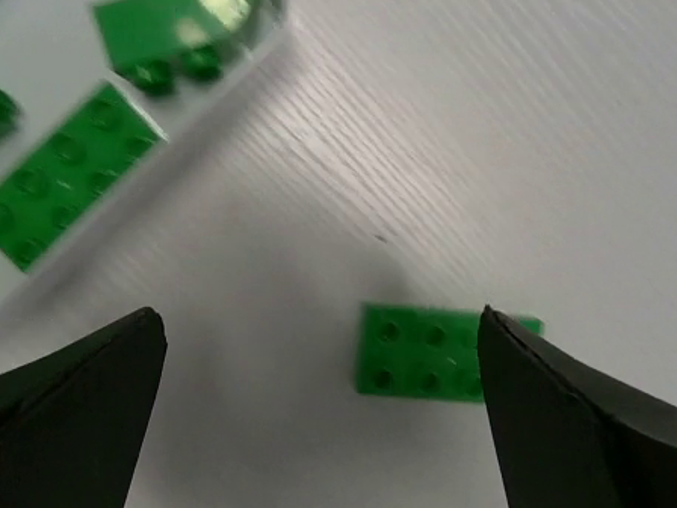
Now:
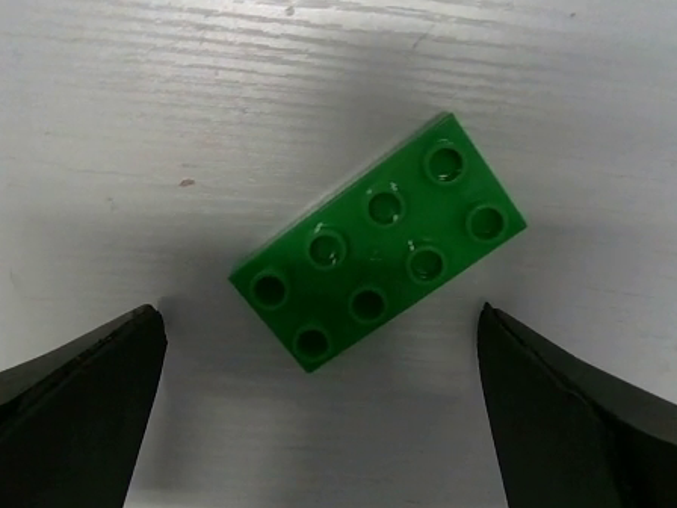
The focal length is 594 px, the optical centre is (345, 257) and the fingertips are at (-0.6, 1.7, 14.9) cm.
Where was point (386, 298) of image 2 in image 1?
[443, 386]
